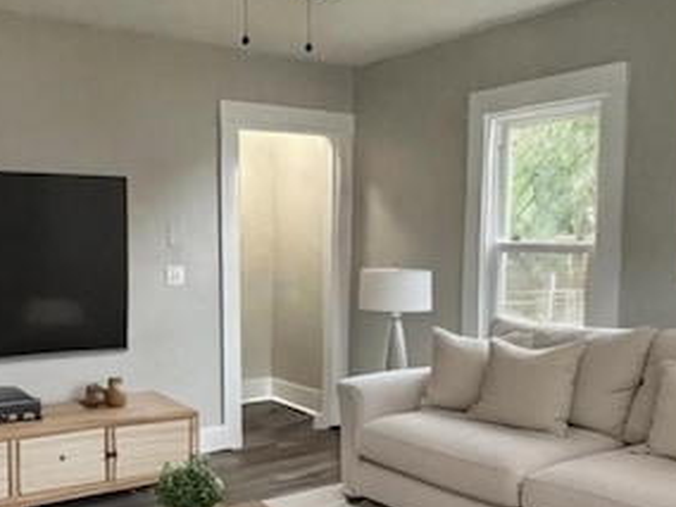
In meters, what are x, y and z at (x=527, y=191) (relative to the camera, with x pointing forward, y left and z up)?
(4.50, -1.09, 0.34)

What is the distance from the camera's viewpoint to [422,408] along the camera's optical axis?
386cm

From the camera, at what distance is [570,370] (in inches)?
135

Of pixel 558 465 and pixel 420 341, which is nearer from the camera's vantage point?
pixel 558 465

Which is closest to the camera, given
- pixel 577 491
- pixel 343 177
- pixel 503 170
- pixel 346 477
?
pixel 577 491

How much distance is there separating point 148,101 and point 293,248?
2012 mm

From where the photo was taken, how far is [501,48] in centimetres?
452

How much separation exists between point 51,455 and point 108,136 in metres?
1.83

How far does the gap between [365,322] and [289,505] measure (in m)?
1.86

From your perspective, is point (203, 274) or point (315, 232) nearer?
point (203, 274)

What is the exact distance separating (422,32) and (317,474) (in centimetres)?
266

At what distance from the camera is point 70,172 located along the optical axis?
4323mm

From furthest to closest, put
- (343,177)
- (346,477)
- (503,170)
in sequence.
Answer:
(343,177) → (503,170) → (346,477)

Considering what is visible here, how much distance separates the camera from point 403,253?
5.18m

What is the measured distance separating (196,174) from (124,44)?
0.84 meters

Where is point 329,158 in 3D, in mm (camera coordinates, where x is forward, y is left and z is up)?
(5590, 64, 663)

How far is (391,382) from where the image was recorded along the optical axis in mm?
3864

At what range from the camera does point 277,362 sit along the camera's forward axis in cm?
652

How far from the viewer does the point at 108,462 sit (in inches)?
153

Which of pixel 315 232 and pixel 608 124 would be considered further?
pixel 315 232

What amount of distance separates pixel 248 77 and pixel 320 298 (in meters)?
1.78

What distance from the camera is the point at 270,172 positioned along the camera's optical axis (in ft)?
21.2

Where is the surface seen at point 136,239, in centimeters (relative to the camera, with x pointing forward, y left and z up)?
(456, 120, 7)
